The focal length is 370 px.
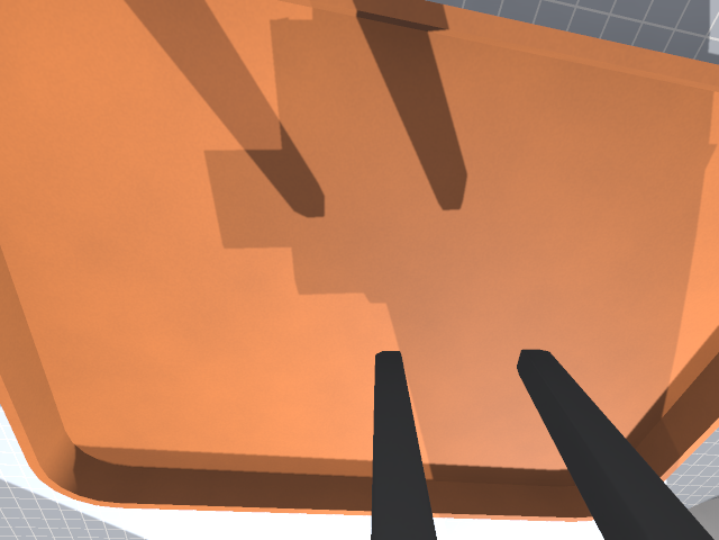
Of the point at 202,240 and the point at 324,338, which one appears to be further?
the point at 324,338

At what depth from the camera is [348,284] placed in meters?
0.113

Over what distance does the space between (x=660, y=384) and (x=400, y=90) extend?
15.0 centimetres

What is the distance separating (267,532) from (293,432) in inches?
3.39

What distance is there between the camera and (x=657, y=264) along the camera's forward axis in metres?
0.116

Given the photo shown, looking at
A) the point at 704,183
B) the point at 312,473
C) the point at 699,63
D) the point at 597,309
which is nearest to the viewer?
the point at 699,63

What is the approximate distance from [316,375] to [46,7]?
0.385ft

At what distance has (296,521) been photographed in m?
0.187

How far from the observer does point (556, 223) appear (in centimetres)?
10.7

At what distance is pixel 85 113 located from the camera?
0.281ft

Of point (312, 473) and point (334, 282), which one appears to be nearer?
point (334, 282)

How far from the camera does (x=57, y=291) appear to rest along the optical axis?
10.9 cm

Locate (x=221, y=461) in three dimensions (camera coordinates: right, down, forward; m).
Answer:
(-0.057, 0.080, 0.154)

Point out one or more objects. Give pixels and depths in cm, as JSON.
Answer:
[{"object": "tray", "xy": [342, 236], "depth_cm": 10.5}]

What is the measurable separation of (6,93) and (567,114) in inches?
5.14

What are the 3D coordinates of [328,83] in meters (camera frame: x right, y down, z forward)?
(-0.007, -0.043, 0.085)

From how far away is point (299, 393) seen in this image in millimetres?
136

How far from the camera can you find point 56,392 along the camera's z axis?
0.129 metres
